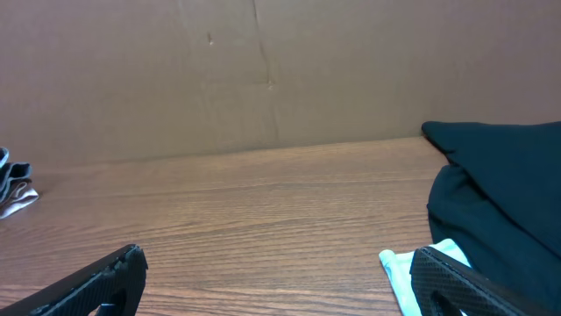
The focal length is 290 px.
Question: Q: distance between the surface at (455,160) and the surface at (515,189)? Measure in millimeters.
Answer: 99

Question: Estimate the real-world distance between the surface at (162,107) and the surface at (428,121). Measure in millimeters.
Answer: 577

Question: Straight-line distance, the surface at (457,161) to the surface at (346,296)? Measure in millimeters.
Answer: 292

